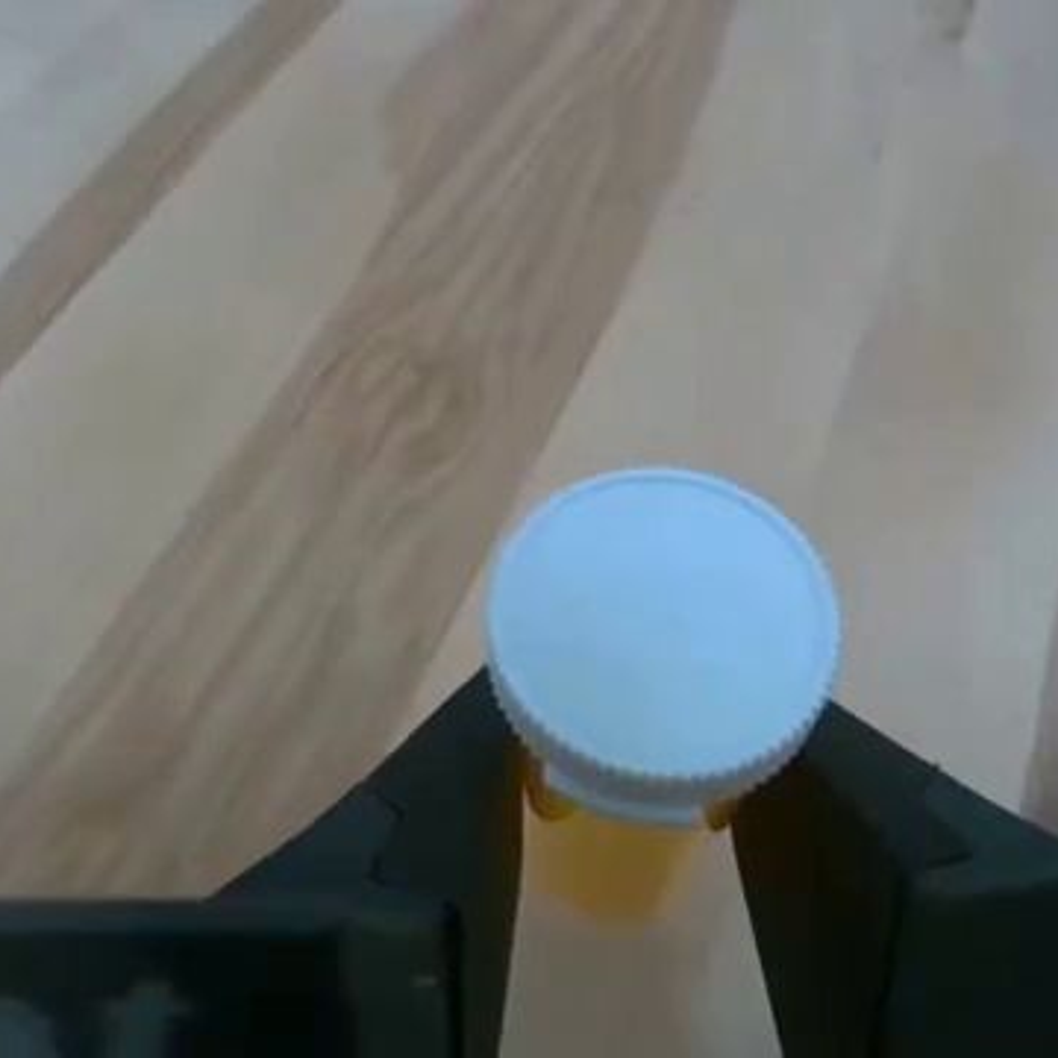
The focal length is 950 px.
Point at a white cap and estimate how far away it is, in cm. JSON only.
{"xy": [662, 618], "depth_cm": 7.0}
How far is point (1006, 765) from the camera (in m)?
0.142
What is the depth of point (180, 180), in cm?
19.3
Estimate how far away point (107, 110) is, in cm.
20.2
